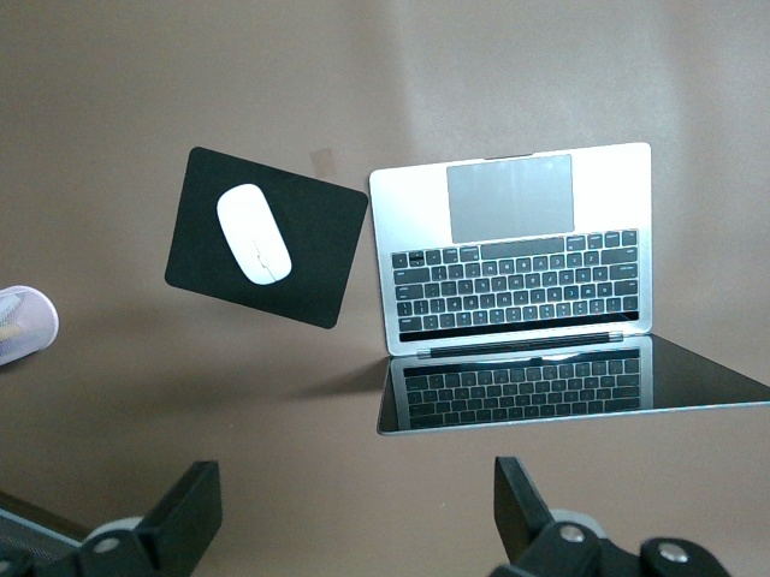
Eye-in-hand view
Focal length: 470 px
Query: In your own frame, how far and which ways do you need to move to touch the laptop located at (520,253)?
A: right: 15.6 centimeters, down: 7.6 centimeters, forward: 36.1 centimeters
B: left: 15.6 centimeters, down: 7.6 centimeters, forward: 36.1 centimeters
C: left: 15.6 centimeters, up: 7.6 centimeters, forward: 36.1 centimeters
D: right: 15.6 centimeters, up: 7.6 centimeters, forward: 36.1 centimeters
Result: D
